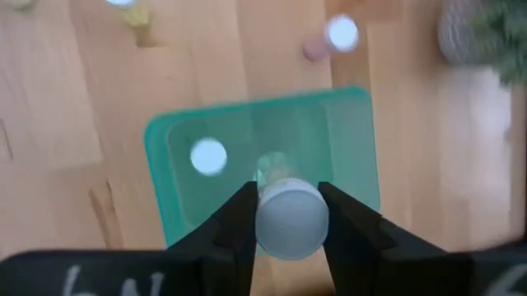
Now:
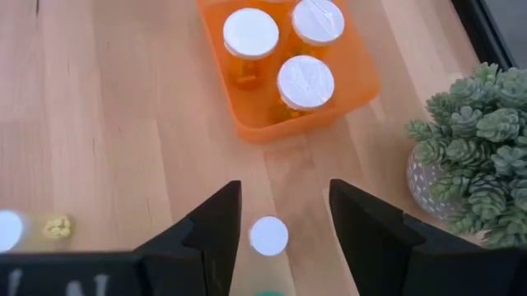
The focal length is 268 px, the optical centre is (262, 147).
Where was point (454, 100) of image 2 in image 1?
out of view
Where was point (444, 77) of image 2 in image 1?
out of view
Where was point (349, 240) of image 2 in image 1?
on the gripper
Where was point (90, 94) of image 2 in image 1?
out of view
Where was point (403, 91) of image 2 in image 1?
out of view
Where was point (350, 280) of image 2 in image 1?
[374, 101]
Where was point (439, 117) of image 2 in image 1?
out of view
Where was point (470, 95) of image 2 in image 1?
out of view
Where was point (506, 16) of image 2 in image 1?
out of view
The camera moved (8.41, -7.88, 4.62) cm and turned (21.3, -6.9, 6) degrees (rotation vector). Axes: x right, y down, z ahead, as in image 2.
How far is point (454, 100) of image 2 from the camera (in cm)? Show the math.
Match in image 1: out of view, so can't triangulate
Depth ≈ 20.1 cm
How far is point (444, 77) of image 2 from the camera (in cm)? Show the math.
Match in image 1: out of view, so can't triangulate
Depth ≈ 31.9 cm
